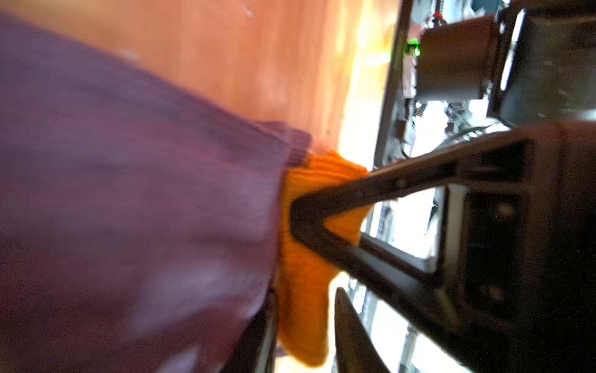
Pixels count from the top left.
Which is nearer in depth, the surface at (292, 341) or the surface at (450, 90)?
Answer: The surface at (292, 341)
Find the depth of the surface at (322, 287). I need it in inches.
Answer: Around 3.5 in
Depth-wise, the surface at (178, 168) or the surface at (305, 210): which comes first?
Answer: The surface at (178, 168)
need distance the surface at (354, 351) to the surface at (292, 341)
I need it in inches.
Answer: Around 1.7 in
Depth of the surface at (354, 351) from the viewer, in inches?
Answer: Around 2.4 in
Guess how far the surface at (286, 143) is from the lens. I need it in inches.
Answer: Around 3.5 in
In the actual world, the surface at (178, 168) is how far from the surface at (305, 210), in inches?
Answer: Around 1.9 in
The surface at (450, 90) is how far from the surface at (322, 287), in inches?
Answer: Around 7.8 in
